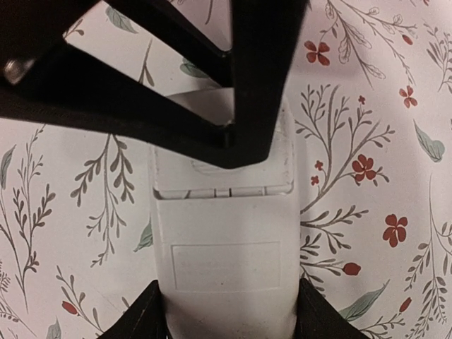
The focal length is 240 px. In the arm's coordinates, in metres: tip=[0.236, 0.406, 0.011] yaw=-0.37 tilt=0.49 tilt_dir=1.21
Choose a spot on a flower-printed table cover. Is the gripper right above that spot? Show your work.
Flower-printed table cover: pixel (369, 87)
Going straight down, the gripper lands at: (230, 292)
Gap right in the image ≈ 0.069 m
Gap up in the image ≈ 0.091 m
Image right, in the arm's axes = (cos(yaw), sin(yaw)) = (cos(-0.37), sin(-0.37)) = (0.932, -0.362)
Image up, in the arm's axes = (-sin(yaw), cos(yaw)) = (0.362, 0.932)
Move = gap right × image right + gap up × image up = 0.069 × (0.932, -0.362) + 0.091 × (0.362, 0.932) = (0.097, 0.060) m
Goal = tip + move = (0.236, 0.406) + (0.097, 0.060) = (0.333, 0.466) m
Length of the move = √(0.097² + 0.060²) = 0.114 m
Lined up (within 0.02 m)? 0.114 ≥ 0.02, so no
